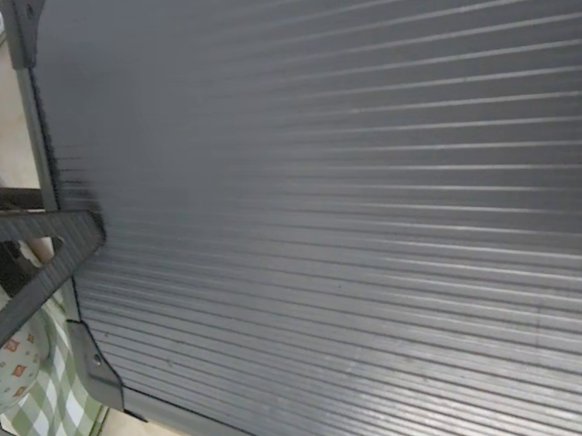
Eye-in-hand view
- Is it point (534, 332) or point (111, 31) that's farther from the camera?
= point (111, 31)
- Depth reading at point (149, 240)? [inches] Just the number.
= 9.6
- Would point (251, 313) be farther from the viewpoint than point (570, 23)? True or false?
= true
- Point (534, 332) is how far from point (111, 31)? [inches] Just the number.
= 7.6
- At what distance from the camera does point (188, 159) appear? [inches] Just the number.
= 8.3
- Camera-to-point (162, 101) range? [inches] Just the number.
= 8.5
